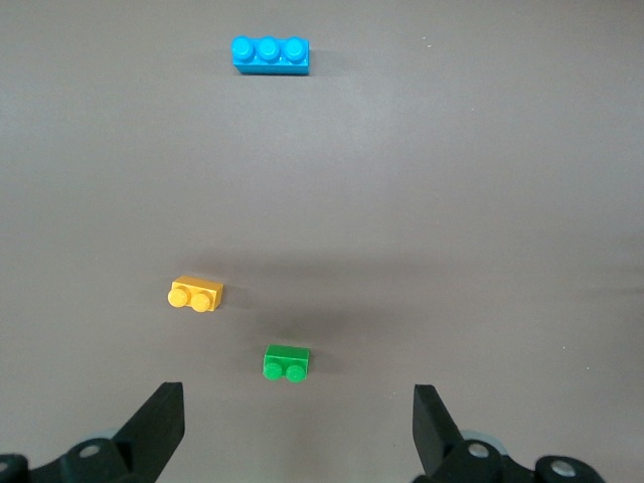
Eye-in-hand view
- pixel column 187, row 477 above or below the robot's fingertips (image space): below
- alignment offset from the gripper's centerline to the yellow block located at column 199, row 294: left 0.158 m and down 0.034 m
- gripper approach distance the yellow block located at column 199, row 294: 0.354 m
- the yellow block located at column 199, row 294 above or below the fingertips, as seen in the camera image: above
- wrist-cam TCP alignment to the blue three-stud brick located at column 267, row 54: left 0.060 m and up 0.263 m
